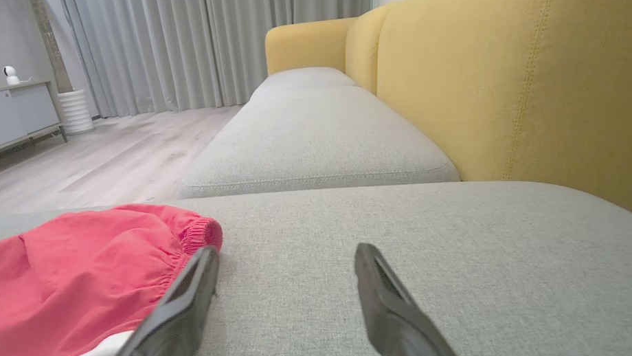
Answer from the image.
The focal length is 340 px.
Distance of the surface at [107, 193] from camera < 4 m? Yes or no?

yes

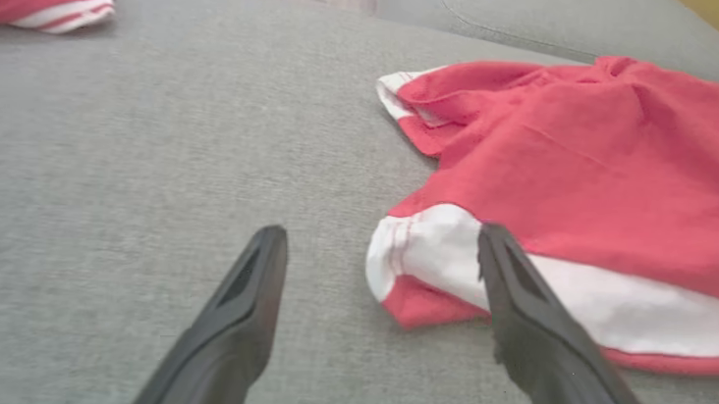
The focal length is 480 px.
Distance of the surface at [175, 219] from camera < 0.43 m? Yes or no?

yes

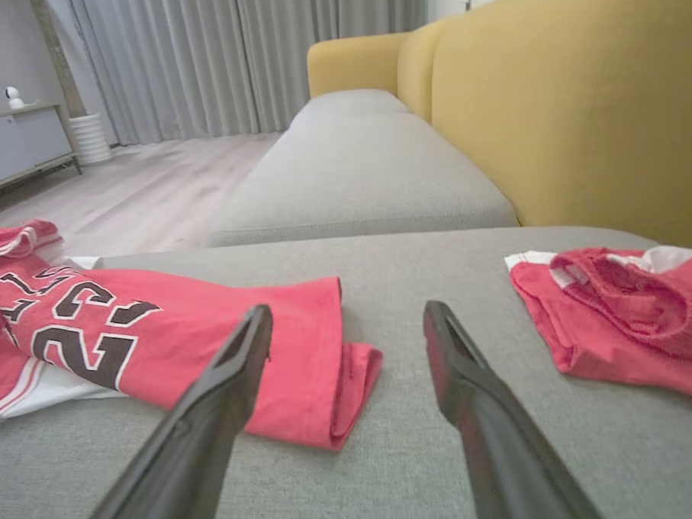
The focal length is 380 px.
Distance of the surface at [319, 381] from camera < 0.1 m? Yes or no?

no

